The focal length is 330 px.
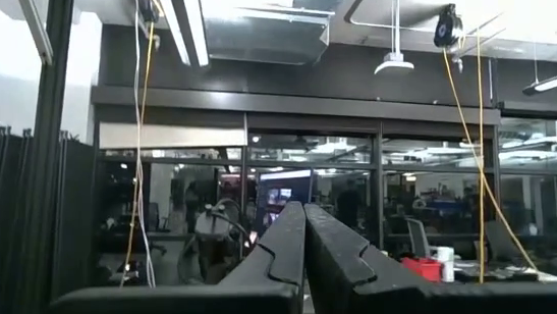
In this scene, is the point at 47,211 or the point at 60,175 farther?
the point at 60,175

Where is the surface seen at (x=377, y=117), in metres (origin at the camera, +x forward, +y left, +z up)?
(4.004, -1.197, 0.474)

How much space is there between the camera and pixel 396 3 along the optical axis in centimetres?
320.7

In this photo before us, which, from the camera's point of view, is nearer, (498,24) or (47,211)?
(47,211)

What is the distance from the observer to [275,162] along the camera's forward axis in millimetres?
4034

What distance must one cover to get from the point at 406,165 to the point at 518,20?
1960 millimetres

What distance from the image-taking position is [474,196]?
4.304 m

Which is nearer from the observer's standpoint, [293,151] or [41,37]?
[41,37]

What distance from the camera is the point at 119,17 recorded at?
3403 millimetres

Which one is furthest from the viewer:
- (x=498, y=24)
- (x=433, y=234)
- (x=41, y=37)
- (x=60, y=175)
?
(x=433, y=234)

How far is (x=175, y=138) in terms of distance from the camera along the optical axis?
366.6 centimetres

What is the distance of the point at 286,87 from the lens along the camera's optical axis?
385.2cm

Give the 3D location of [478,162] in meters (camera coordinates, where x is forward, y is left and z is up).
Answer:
(4.353, -2.643, -0.076)

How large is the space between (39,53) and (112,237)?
3188mm

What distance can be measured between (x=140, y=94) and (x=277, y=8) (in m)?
1.757

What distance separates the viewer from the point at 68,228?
249.0 cm

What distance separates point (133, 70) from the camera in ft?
11.576

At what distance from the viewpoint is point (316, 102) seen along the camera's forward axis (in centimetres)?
387.9

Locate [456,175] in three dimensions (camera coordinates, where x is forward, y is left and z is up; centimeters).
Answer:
(433.0, -234.4, -24.9)

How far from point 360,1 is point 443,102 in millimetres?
1719

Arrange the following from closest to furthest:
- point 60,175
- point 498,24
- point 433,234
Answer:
1. point 60,175
2. point 498,24
3. point 433,234

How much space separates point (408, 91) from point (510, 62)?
1526 mm

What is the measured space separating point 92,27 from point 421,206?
14.130 ft
